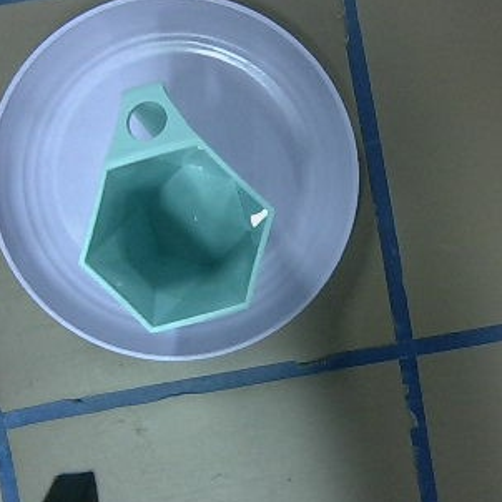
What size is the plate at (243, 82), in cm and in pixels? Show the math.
Actual span ≈ 19.7 cm
Edges: (41, 45), (303, 307)
Span in the image = √((303 - 41)² + (307 - 45)²) = 371 px
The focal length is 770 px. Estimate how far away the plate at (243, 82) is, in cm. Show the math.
Distance from the camera = focal length · actual span / span in the image = 770 · 19.7 / 371 = 40.9 cm
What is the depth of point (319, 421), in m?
0.449
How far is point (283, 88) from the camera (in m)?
0.424
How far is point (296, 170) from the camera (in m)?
0.431
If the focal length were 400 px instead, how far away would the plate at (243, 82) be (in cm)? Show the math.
Distance from the camera = focal length · actual span / span in the image = 400 · 19.7 / 371 = 21.2 cm
